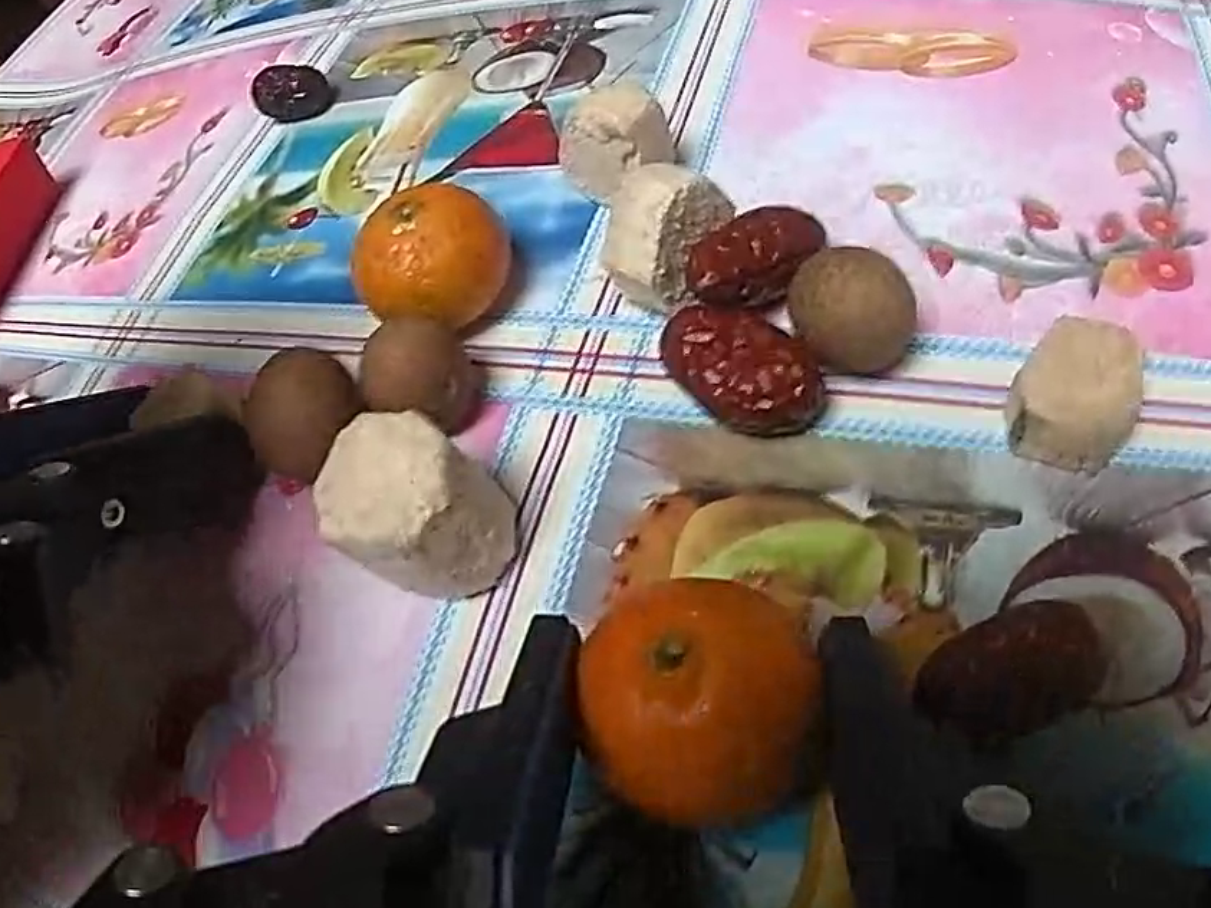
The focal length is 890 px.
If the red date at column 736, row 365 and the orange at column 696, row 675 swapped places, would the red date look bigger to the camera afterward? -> yes
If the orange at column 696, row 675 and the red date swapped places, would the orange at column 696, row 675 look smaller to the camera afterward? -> yes
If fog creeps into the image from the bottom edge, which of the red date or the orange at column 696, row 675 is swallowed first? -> the orange
